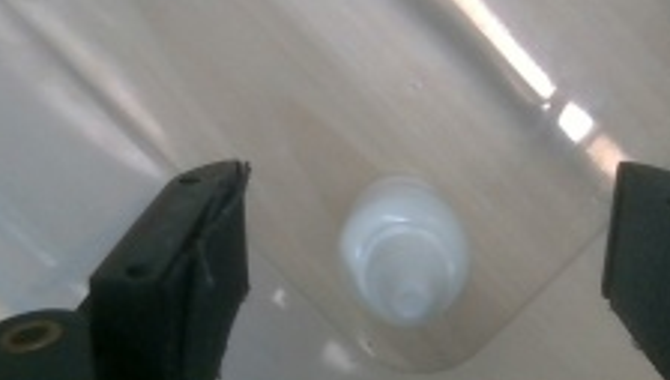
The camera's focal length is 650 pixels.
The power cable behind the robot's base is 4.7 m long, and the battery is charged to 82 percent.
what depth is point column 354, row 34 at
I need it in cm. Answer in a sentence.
It's about 19.8 cm away.
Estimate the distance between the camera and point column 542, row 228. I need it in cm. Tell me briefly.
Looks like 20.4 cm.
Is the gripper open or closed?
Open, with jaws apart
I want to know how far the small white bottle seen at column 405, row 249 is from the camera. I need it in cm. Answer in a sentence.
It's about 20.6 cm away.
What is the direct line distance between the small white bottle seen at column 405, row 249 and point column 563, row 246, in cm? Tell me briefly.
Just about 5.1 cm.
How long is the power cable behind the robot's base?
The power cable is 4.7 m long.
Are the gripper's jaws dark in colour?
Yes, the gripper's jaws are dark.
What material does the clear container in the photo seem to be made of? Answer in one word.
Plastic
